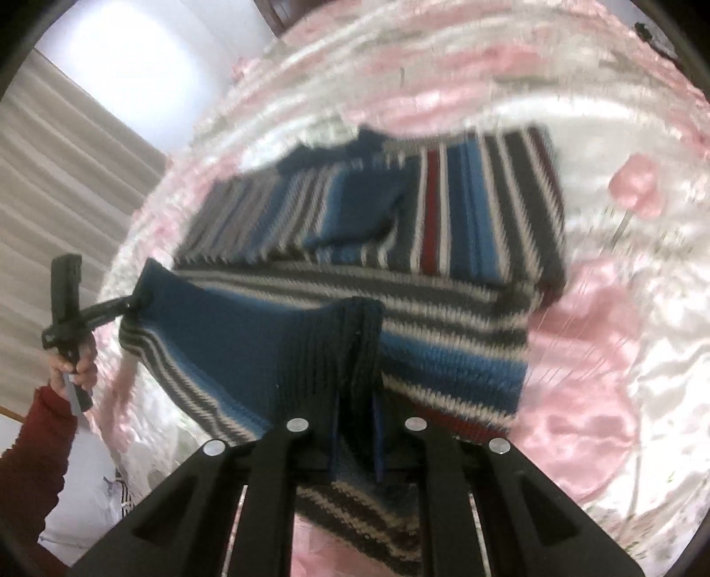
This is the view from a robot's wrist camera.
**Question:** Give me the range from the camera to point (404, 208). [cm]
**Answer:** Its depth is about 23.3 cm.

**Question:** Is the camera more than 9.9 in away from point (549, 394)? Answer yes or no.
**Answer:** no

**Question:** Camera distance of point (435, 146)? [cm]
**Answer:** 24.6 cm, roughly.

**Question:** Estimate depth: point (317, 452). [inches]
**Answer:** About 2.6 in from the camera.

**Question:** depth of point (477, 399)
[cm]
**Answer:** Depth: 13.9 cm.

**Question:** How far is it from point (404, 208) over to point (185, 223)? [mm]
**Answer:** They're about 457 mm apart.

